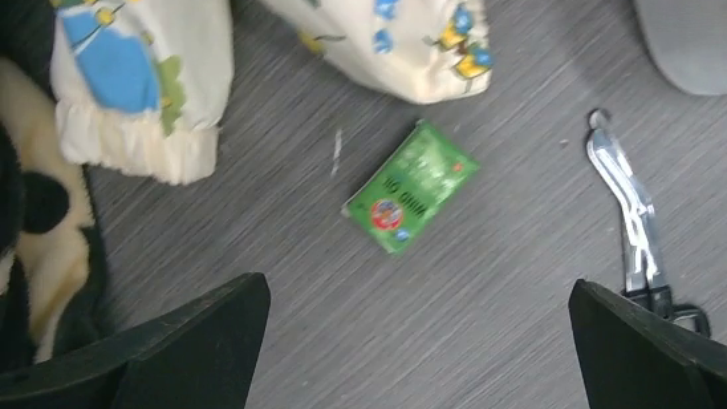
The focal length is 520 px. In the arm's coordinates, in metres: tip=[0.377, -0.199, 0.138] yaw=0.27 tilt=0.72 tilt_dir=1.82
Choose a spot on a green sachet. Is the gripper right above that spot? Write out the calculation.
Green sachet: pixel (409, 189)
Spot straight below the gripper: (415, 228)
Gap right in the picture: about -0.003 m
Gap up in the picture: about 0.019 m
Picture right, in the arm's axes = (cos(yaw), sin(yaw)) = (cos(0.27), sin(0.27)) = (0.964, 0.267)
Picture up, in the arm's axes = (-sin(yaw), cos(yaw)) = (-0.267, 0.964)
Move = gap right * picture right + gap up * picture up = -0.003 * (0.964, 0.267) + 0.019 * (-0.267, 0.964) = (-0.008, 0.018) m
Target = tip + move = (0.377, -0.199) + (-0.008, 0.018) = (0.369, -0.181) m
Distance to move = sqrt((-0.008)^2 + 0.018^2) = 0.01970 m
Lined up (within 0.02 m)? 0.01970 < 0.02, so yes
